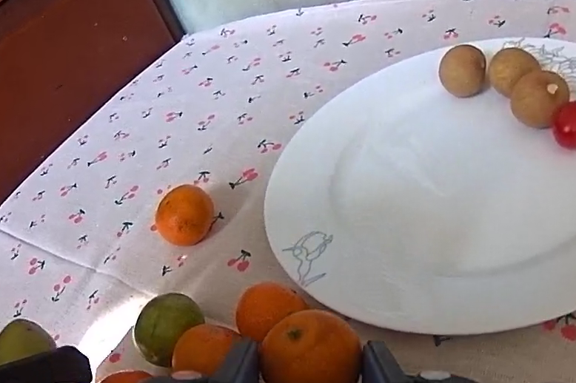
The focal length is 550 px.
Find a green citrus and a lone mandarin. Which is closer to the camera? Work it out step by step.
Green citrus: at (168, 327), depth ≈ 21.8 cm
Lone mandarin: at (185, 215), depth ≈ 27.7 cm
Compare the depths: 21.8 < 27.7
Answer: green citrus
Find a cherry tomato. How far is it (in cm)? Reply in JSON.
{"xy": [573, 123], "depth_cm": 22.2}
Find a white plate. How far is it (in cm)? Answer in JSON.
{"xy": [463, 243], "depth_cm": 21.7}
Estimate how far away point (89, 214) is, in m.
0.350
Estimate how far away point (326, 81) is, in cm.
37.0
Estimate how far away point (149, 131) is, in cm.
40.5
